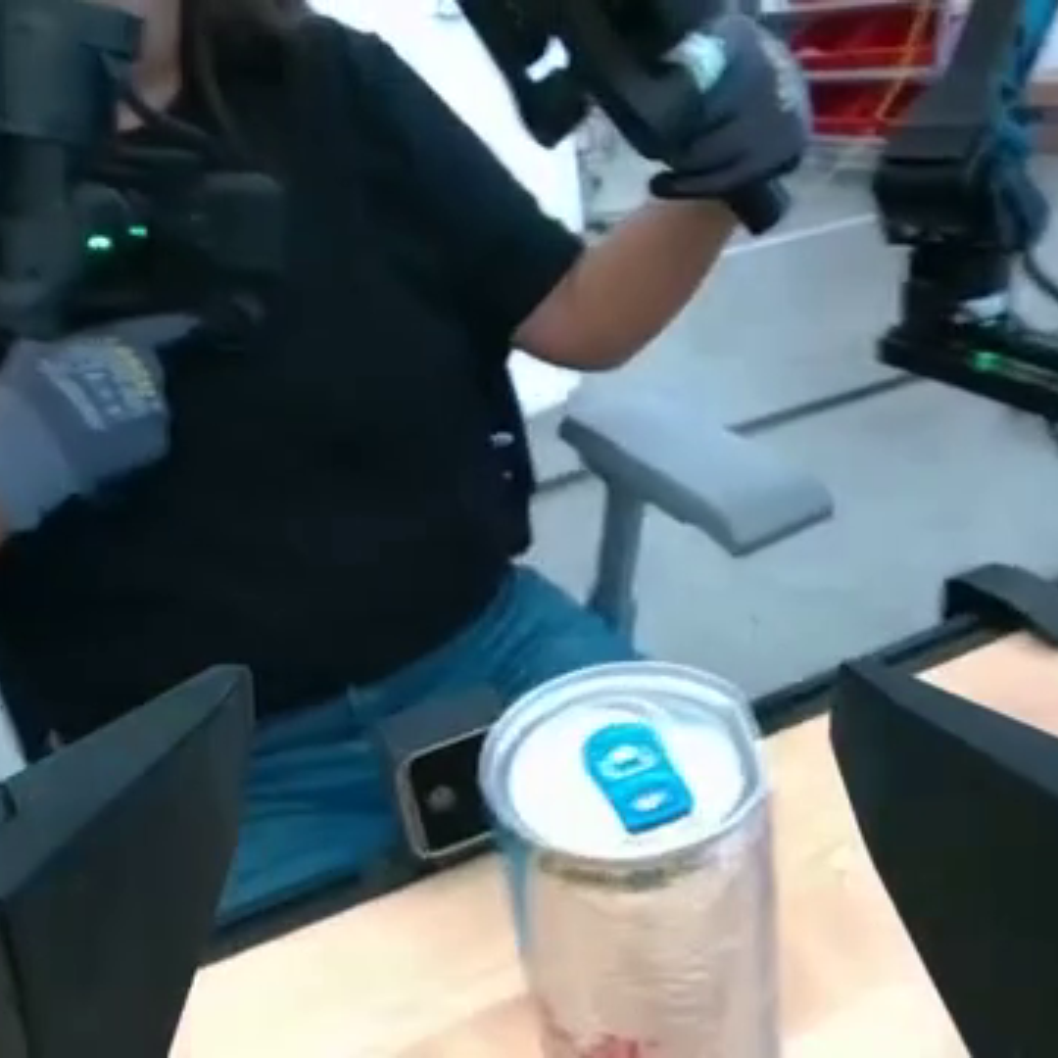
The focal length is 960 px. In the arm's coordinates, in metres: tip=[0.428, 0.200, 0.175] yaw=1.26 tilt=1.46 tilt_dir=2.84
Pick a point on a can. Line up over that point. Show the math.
Can: pixel (621, 759)
Going straight down, the gripper lands: below the image
Error right in the image ~ 0.012 m
Error up in the image ~ 0.047 m
Image right, in the arm's axes = (cos(yaw), sin(yaw)) = (cos(1.26), sin(1.26)) = (0.306, 0.952)
Image up, in the arm's axes = (-sin(yaw), cos(yaw)) = (-0.952, 0.306)
Move = error right * image right + error up * image up = 0.012 * (0.306, 0.952) + 0.047 * (-0.952, 0.306) = (-0.041, 0.026) m
Target = tip + move = (0.428, 0.200) + (-0.041, 0.026) = (0.387, 0.226) m
Distance to move = sqrt((-0.041)**2 + 0.026**2) = 0.049 m
Already lined up (within 0.02 m)? 0.049 >= 0.02, so no
